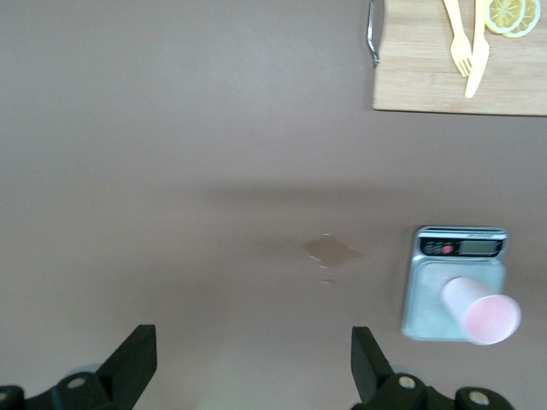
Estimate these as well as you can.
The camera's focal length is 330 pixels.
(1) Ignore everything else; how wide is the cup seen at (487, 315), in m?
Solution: About 0.064 m, judging by the image.
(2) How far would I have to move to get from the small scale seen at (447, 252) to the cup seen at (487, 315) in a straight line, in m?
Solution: They're about 0.117 m apart.
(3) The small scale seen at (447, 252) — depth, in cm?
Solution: Looks like 53.6 cm.
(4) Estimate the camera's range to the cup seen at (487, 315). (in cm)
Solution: 44.5 cm or so.
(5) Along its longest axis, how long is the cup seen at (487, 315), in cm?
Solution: 10.7 cm.
